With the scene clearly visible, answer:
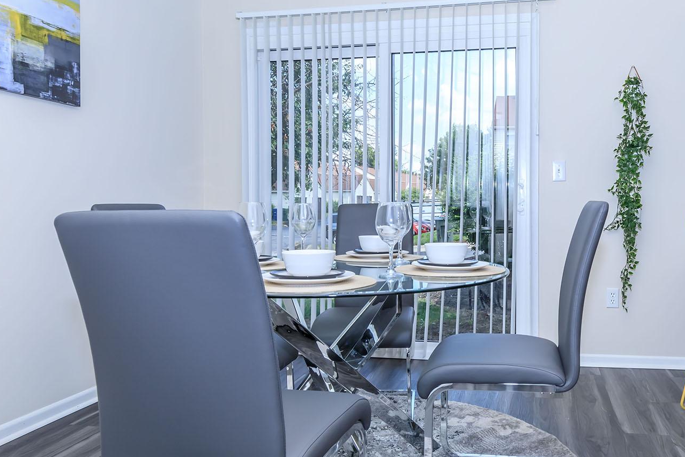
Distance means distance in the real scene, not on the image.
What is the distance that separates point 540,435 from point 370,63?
2452 millimetres

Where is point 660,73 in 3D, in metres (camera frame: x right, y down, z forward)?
(1.84, -0.90, 3.31)

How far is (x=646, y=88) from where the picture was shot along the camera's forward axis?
3.33m

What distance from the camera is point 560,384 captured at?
68.6 inches

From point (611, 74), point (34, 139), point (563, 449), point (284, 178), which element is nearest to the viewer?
point (563, 449)

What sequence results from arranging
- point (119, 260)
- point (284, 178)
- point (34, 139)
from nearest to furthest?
1. point (119, 260)
2. point (34, 139)
3. point (284, 178)

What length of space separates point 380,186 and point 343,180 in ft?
0.78

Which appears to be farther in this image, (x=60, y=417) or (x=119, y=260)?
(x=60, y=417)

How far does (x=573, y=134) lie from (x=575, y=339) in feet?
6.62

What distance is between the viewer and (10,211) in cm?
274

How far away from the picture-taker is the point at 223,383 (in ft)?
3.94

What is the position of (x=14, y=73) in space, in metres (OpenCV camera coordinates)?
(-1.34, -0.64, 2.73)

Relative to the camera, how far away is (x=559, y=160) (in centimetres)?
350

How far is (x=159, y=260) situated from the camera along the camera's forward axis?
3.84 feet

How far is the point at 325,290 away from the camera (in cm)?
163

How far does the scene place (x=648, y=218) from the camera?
11.0 ft

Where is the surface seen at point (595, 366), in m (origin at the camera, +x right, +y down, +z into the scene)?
(1.49, 0.81, 3.45)

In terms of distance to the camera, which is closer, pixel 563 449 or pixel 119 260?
pixel 119 260

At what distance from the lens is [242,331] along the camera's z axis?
1161 millimetres

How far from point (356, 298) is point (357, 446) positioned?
130 centimetres

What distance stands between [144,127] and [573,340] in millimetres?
2729

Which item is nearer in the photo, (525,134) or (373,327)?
(373,327)

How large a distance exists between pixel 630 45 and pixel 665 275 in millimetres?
1352
